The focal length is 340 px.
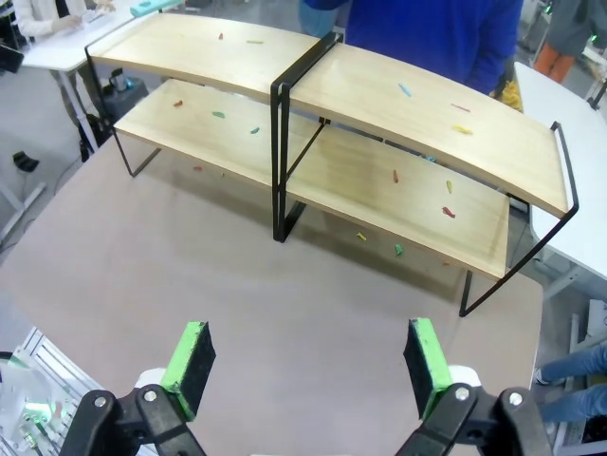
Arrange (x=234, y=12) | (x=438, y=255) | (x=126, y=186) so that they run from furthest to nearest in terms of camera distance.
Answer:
(x=234, y=12) > (x=126, y=186) > (x=438, y=255)

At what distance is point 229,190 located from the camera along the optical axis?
0.760 m

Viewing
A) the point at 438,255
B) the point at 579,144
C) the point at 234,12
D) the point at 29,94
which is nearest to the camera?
the point at 438,255

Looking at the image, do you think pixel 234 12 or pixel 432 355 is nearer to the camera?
pixel 432 355

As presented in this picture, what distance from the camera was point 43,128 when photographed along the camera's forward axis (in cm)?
213.7

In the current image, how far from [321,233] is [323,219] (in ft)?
0.112

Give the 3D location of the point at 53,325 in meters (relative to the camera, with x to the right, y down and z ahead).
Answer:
(-0.511, 0.184, 0.553)

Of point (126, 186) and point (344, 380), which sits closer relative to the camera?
point (344, 380)

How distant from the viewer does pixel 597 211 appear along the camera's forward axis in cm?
83.0

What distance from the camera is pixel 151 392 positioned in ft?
0.289

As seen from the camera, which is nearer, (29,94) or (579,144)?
(579,144)

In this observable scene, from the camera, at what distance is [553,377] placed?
4.018ft

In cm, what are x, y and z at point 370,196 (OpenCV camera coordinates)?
(11.2, -6.5, 56.8)

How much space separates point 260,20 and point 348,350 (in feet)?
11.812

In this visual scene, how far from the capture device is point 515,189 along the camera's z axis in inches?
14.36

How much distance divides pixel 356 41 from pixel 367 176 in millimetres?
505

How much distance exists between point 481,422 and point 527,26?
5792 millimetres

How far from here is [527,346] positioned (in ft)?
1.951

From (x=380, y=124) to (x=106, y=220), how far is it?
627 millimetres

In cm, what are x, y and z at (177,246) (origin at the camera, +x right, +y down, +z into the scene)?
(-25.8, 2.3, 67.4)

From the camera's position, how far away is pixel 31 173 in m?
1.884

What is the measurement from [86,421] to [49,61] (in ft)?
5.712

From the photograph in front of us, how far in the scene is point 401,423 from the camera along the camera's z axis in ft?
1.694
